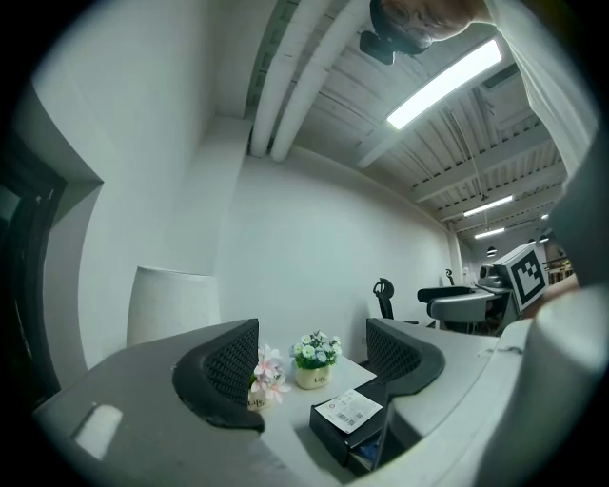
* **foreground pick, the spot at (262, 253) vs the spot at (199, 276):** The spot at (199, 276).
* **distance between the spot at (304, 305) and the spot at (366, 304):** 0.78 metres.
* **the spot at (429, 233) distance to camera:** 2.58 metres.
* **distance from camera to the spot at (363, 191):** 1.85 metres.
